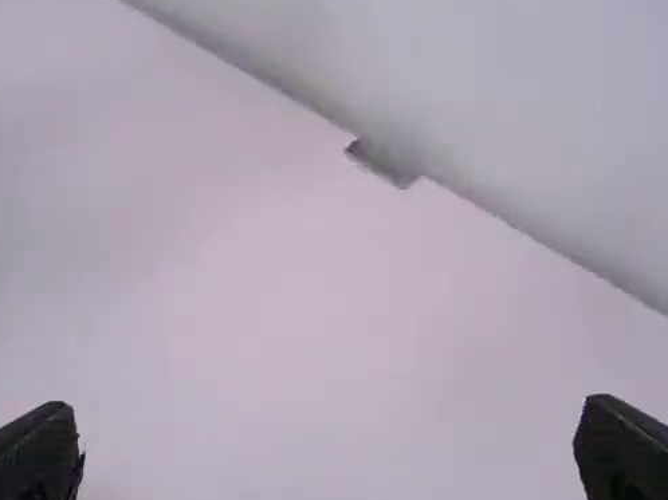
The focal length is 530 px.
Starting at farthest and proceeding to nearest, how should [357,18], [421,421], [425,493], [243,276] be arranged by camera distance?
1. [357,18]
2. [243,276]
3. [421,421]
4. [425,493]

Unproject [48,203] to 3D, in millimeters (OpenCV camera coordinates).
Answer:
(-200, -33, 362)

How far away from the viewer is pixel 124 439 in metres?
0.28

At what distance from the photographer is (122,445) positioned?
0.906ft

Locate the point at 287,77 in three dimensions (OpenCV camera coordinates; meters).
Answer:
(-0.045, -0.169, 0.509)

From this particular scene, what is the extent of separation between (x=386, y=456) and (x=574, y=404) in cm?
13.6

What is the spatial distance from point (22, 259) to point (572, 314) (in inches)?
15.13

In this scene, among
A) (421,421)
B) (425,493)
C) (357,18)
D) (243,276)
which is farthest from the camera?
(357,18)

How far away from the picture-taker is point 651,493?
0.248 ft

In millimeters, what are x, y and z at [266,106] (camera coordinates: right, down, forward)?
(-62, -132, 478)

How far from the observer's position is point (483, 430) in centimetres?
32.2

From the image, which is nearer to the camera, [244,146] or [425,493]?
[425,493]

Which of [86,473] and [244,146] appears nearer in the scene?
[86,473]

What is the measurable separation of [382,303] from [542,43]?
21.4 cm

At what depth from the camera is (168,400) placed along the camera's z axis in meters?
0.30

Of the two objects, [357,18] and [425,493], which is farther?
[357,18]

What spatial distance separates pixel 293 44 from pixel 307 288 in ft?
0.83

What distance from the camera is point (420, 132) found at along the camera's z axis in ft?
1.52

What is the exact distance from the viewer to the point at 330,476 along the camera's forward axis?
0.945 feet

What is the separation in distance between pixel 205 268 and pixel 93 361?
91 millimetres

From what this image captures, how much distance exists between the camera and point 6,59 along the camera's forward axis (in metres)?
0.45

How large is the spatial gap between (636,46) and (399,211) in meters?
0.20

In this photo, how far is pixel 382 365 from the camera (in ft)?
1.10
